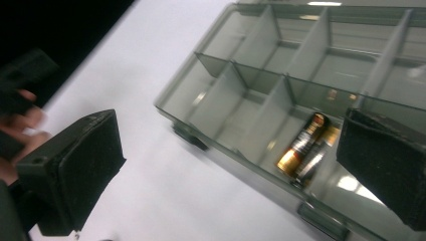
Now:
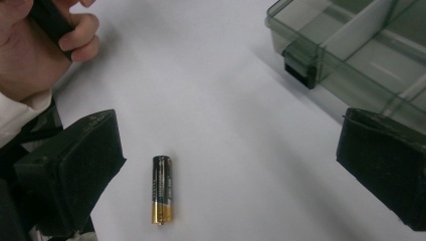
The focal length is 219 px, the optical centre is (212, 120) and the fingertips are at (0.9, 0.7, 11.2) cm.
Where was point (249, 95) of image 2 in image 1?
[167, 166]
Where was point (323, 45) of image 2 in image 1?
[189, 124]
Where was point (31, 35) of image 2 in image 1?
out of view
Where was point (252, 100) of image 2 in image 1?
[170, 170]
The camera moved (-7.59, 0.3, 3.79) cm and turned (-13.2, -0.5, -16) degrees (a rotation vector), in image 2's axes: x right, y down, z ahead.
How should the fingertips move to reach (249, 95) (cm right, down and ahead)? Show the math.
In image 1: (167, 166)
Lens distortion: small
Corrected for the turn = (167, 166) rotated by (13.2, 0.5, 16) degrees = (166, 102)
Parallax in x = 166 - 249 = -83 px
Pixels from centre = 166 - 212 = -46 px
Depth = (focal length × move right - pixels from centre × move ahead) / parallax = (219 × (-7.59) - (-46) × 3.79) / (-83) = (-1662.21 - (-174.34)) / (-83) = -1487.87 / (-83) = 17.9 cm
Right of the camera = (x - centre x) × depth / focal length = (249 - 212) × 17.9 / 219 = 3.0 cm
Down from the camera = (y - centre y) × depth / focal length = (95 - 120) × 17.9 / 219 = -2.0 cm
From the fingertips = (right, down, depth) - fingertips = (3.0, -2.0, 17.9) - (0.9, 0.7, 11.2) = (2.1, -2.7, 6.7) cm
Between the fingers? no
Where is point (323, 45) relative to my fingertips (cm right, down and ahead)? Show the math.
In image 1: (189, 124)
Lens distortion: small
Corrected for the turn = (189, 124) rotated by (13.2, 0.5, 16) degrees = (197, 67)
Parallax in x = 197 - 323 = -126 px
Pixels from centre = 197 - 212 = -15 px
Depth = (focal length × move right - pixels from centre × move ahead) / parallax = (219 × (-7.59) - (-15) × 3.79) / (-126) = (-1662.21 - (-56.85)) / (-126) = -1605.36 / (-126) = 12.7 cm
Right of the camera = (x - centre x) × depth / focal length = (323 - 212) × 12.7 / 219 = 6.4 cm
Down from the camera = (y - centre y) × depth / focal length = (45 - 120) × 12.7 / 219 = -4.3 cm
From the fingertips = (right, down, depth) - fingertips = (6.4, -4.3, 12.7) - (0.9, 0.7, 11.2) = (5.5, -5.0, 1.5) cm
Between the fingers? no
